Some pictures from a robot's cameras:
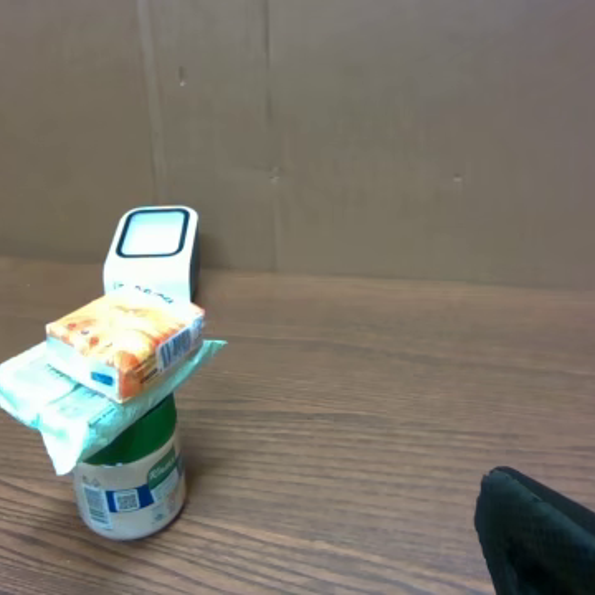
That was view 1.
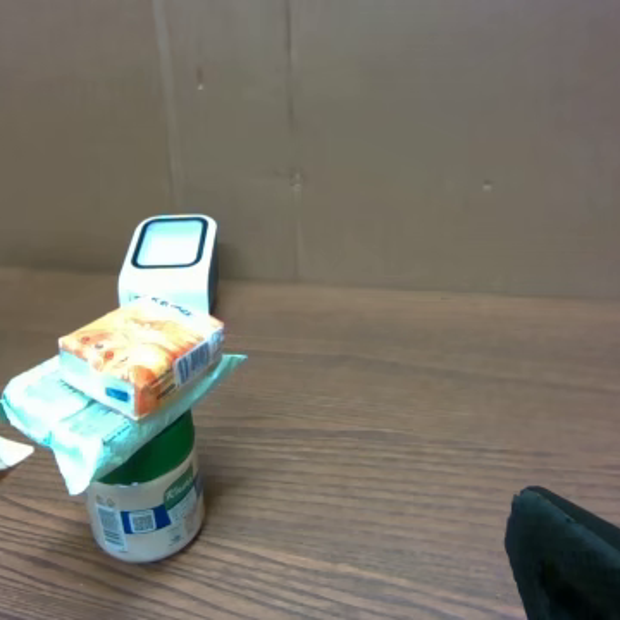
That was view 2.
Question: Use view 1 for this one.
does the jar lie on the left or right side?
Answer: Left.

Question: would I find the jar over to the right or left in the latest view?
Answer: Left.

